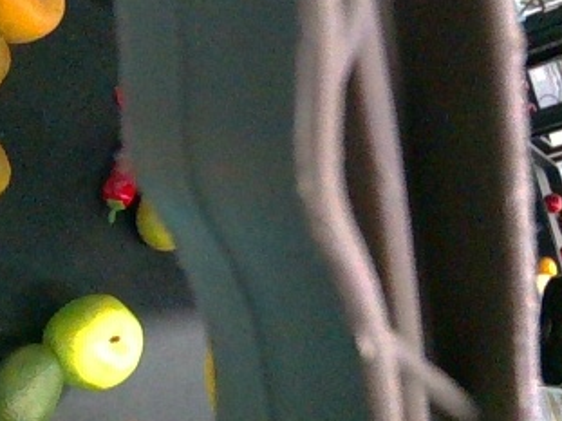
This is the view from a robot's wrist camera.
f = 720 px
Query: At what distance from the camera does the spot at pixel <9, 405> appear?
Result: approximately 52.4 cm
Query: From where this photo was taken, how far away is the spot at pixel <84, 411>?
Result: approximately 61.8 cm
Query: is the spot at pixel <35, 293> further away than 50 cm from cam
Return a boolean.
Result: true
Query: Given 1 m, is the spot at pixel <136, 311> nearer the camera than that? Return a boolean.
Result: true
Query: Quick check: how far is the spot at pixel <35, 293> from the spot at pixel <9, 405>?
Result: approximately 11.3 cm
